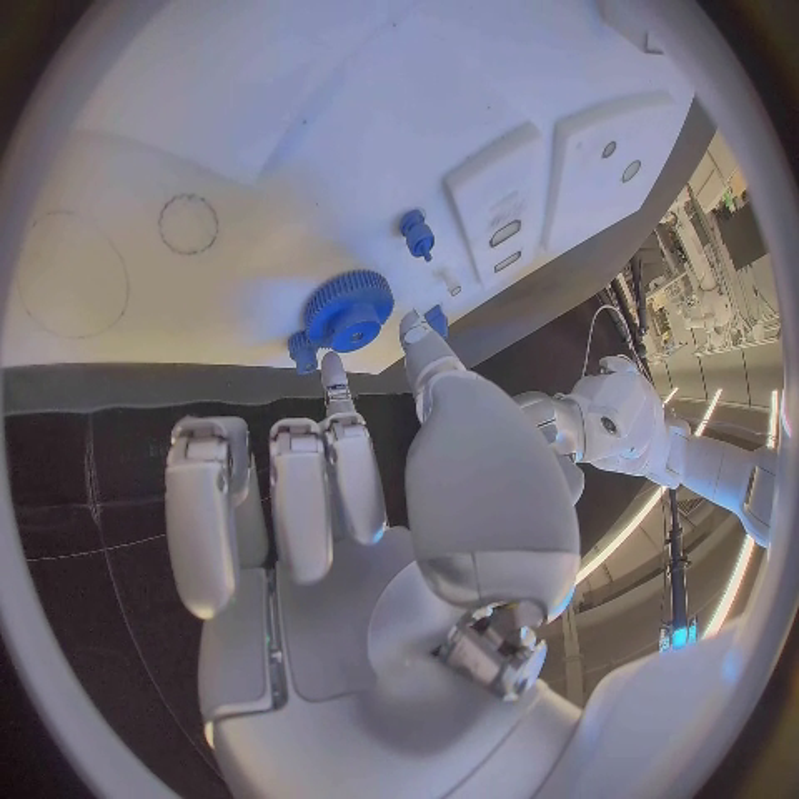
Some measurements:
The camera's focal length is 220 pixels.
What depth does the camera see the blue gear near (348, 312) at?
~12.6 centimeters
need width of the blue gear near (348, 312)
~5.7 centimeters
